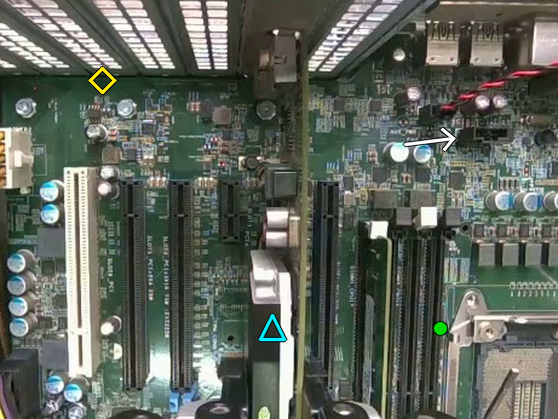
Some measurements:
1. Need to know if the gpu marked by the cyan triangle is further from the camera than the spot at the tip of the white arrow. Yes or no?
No
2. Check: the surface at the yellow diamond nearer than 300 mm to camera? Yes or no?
Yes
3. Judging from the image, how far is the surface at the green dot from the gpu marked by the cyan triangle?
113 mm
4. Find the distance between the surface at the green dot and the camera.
214 mm
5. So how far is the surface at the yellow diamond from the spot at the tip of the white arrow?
152 mm
